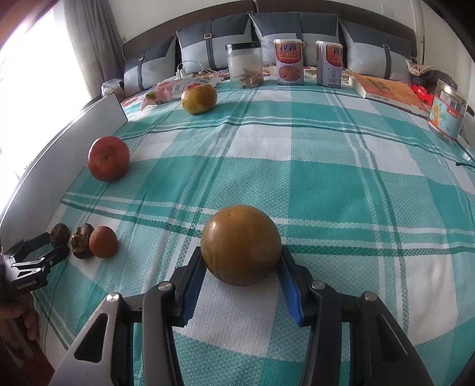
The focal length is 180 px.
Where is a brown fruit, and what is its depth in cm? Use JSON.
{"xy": [241, 247], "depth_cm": 9.0}
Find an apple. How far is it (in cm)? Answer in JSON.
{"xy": [109, 154], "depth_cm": 19.2}
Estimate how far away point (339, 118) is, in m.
0.231
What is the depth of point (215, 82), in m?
0.412
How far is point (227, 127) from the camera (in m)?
0.247
